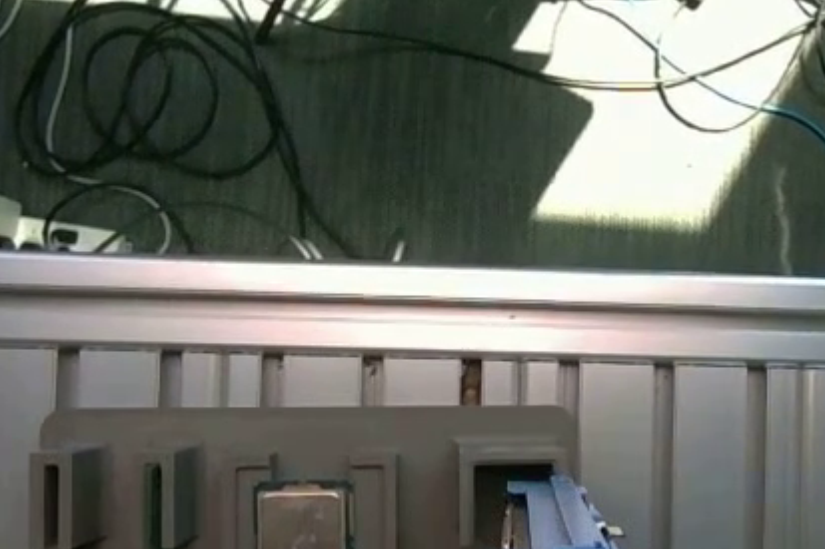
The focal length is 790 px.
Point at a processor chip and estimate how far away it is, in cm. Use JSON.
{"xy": [304, 518], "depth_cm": 29.7}
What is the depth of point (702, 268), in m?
1.21
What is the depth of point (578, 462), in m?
0.32
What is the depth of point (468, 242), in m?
1.18
